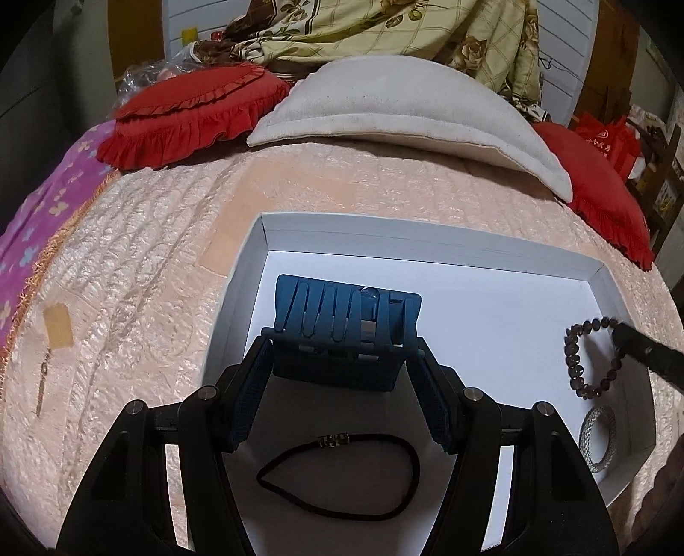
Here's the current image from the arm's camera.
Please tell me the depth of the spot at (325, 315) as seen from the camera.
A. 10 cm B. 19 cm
A. 10 cm
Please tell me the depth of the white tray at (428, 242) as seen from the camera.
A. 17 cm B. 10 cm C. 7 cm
A. 17 cm
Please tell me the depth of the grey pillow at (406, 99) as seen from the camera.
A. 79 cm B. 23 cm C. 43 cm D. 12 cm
B. 23 cm
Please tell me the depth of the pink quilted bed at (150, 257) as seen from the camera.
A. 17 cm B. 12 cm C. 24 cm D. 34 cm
A. 17 cm
